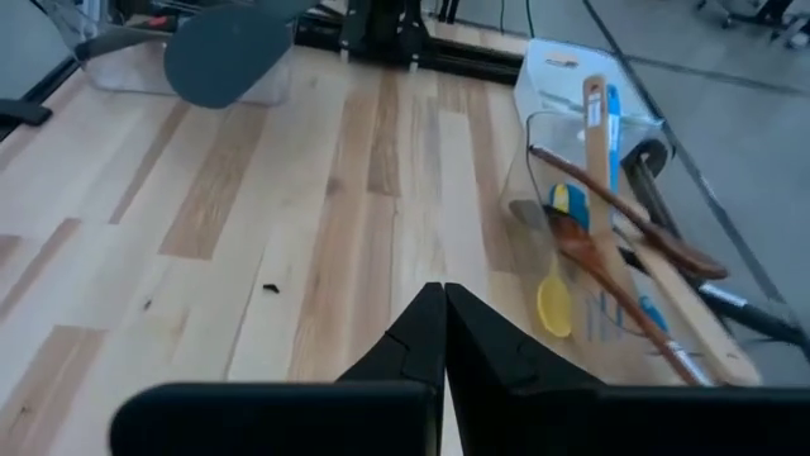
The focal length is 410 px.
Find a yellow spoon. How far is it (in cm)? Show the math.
Pixel: (552, 290)
Opposite edges: (537, 296), (570, 296)
Apparent size = 570 − 537 = 33 px
True size ≈ 3.3 cm
Depth = focal length × true size / apparent size = 410 × 3.3 / 33 = 41.0 cm
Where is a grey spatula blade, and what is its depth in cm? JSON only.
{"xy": [232, 42], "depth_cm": 42.0}
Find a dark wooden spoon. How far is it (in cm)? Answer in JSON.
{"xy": [685, 255], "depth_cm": 35.2}
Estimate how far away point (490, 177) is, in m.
0.517
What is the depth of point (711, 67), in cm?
325.9
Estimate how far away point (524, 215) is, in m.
0.444
